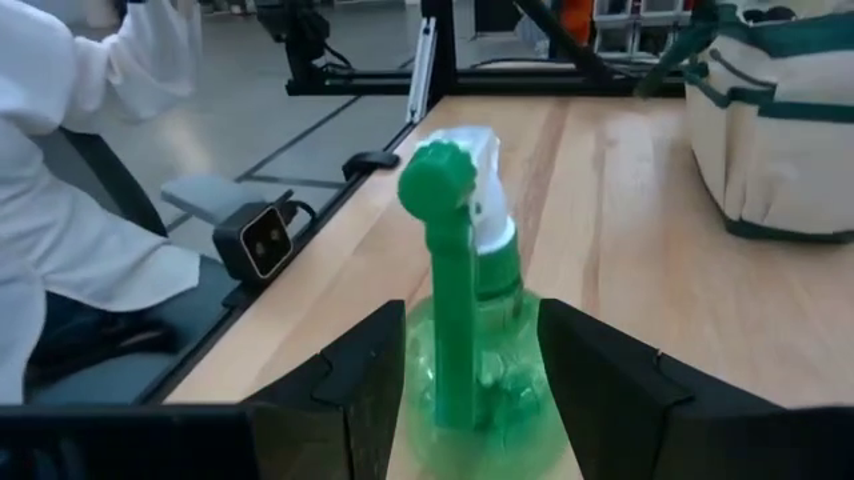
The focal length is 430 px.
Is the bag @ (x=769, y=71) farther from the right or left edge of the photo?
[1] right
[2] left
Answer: 2
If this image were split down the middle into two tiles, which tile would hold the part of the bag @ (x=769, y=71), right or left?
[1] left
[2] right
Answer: 2
